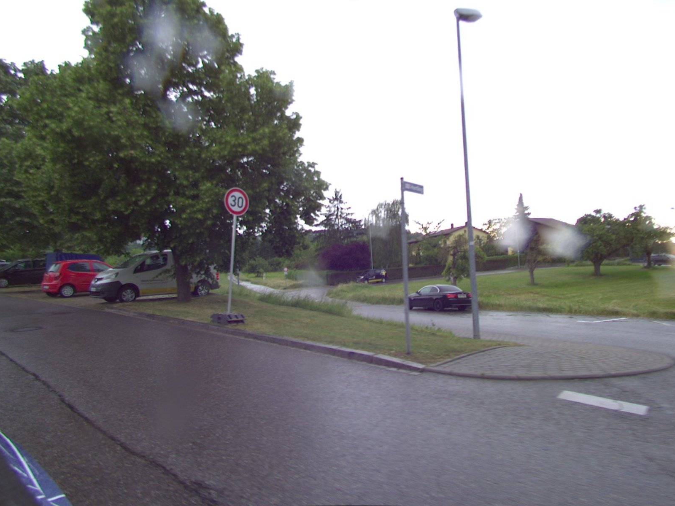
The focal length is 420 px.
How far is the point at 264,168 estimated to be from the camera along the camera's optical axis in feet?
41.0

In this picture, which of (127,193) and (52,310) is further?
(52,310)

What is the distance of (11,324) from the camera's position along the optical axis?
11.1 m

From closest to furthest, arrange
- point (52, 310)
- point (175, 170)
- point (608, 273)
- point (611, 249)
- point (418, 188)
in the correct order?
point (418, 188) → point (175, 170) → point (52, 310) → point (611, 249) → point (608, 273)

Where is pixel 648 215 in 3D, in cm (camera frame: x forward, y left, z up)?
(4263, -3250, 381)

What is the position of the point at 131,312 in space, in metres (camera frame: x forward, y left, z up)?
(12.02, 5.73, -1.62)

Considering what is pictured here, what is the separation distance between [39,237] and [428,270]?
50.6 m

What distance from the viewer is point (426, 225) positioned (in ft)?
218

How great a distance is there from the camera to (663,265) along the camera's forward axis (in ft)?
169

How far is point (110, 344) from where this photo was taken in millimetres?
10634

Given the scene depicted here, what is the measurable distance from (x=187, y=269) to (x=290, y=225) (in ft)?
12.2

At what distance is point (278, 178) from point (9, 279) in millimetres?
21755

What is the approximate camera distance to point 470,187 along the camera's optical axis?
1014 cm

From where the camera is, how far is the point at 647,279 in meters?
39.5

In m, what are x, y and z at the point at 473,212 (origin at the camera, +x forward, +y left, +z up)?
(10.08, -3.29, 0.96)

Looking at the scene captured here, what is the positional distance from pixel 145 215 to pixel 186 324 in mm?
3353

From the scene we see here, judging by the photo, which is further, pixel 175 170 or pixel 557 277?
pixel 557 277

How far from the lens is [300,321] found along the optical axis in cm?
1011

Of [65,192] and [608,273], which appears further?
[608,273]

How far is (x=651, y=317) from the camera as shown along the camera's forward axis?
46.9ft

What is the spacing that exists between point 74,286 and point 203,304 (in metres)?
7.70

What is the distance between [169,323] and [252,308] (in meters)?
3.21

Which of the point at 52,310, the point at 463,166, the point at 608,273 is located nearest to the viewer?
the point at 463,166
